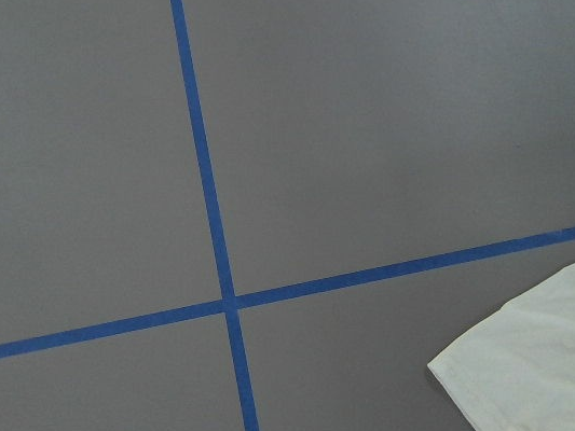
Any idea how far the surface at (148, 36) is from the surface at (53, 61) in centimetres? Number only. 8.4
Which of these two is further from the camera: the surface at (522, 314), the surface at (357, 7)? surface at (357, 7)
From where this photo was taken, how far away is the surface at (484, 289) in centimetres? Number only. 39.2
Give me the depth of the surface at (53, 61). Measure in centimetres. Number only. 42.5
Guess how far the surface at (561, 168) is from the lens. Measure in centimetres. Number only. 41.9
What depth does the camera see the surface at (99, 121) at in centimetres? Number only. 41.4
